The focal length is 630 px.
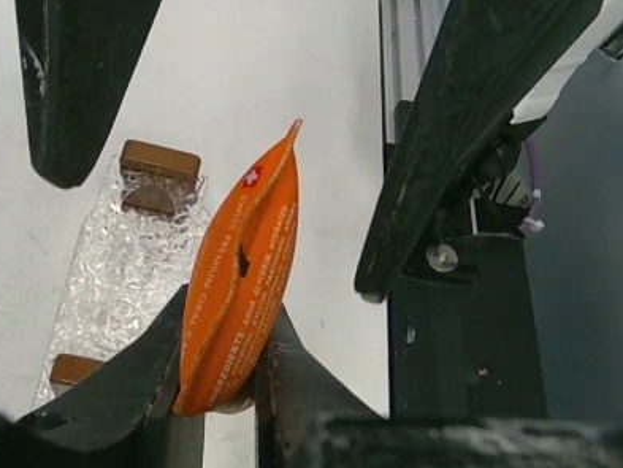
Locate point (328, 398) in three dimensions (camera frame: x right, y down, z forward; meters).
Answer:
(0.002, 0.022, 0.084)

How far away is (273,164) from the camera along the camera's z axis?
10.3 cm

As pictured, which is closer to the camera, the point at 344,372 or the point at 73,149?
the point at 73,149

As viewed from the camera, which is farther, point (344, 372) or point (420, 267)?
point (420, 267)

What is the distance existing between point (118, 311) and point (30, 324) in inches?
2.60

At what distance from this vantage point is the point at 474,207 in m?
0.613

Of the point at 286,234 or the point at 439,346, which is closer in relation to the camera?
the point at 286,234

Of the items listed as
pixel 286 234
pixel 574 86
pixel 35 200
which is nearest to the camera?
pixel 286 234

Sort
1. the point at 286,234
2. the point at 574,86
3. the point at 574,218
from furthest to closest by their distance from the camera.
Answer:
the point at 574,86
the point at 574,218
the point at 286,234

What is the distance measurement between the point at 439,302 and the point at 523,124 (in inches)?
6.67

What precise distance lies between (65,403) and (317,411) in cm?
3.2

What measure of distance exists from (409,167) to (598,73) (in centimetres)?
77.5

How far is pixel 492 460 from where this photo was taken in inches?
1.30

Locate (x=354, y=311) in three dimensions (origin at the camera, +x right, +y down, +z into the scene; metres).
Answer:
(0.035, 0.066, 0.536)

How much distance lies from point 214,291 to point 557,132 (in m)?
0.683

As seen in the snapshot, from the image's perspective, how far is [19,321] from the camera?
1.498 feet

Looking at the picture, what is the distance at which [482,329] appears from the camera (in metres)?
0.563

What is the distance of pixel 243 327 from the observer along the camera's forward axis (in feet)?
0.328

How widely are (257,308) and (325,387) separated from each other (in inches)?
0.78

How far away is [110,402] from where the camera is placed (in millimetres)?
79

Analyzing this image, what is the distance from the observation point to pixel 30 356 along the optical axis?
44.7 cm

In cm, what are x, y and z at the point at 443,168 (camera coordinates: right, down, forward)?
(2.0, -1.0, 9.6)

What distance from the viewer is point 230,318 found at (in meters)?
0.100
